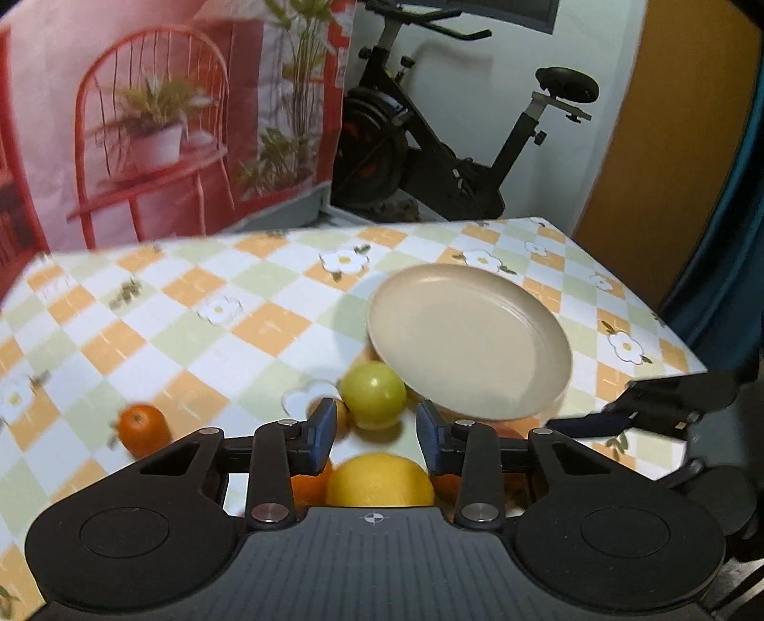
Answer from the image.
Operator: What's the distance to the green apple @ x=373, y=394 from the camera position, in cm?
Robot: Somewhere near 22.8 centimeters.
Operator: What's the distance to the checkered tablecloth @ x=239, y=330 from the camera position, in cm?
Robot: Somewhere near 30.5 centimeters.
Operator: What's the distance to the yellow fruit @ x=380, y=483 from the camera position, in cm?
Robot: Somewhere near 17.1 centimeters.
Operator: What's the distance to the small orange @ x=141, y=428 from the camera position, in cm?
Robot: Somewhere near 19.2 centimeters.
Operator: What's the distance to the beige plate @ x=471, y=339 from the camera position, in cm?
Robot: Somewhere near 32.7 centimeters.
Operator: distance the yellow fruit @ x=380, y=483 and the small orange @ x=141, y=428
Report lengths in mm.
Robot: The distance is about 158 millimeters.
